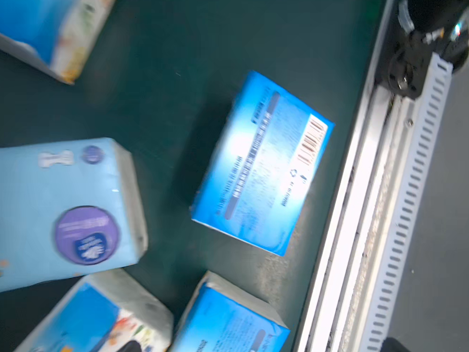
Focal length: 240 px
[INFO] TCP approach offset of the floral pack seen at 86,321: 6 cm
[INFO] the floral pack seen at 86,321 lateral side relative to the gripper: left
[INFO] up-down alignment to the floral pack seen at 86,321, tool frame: down by 7 cm
